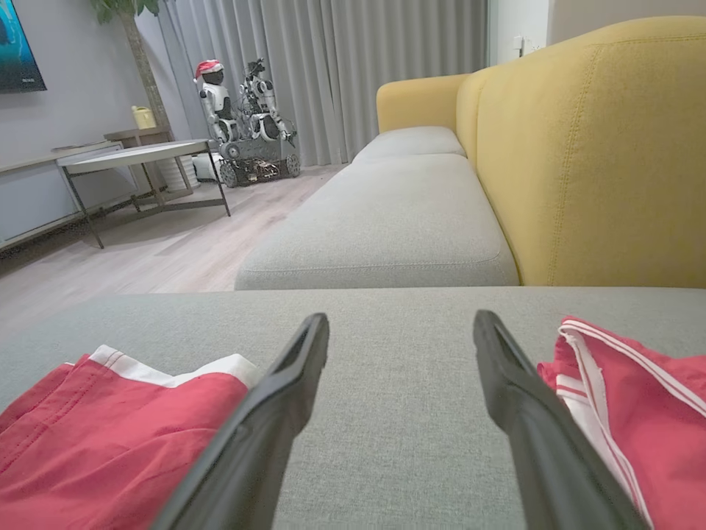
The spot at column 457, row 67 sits 3.358 meters from the camera.
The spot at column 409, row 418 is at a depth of 0.275 meters.
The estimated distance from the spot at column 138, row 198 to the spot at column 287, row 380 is 3.317 meters.
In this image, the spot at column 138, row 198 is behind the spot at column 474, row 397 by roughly 2.670 meters.
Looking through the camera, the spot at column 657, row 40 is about 0.422 meters away.
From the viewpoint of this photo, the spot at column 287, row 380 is 0.084 meters away.
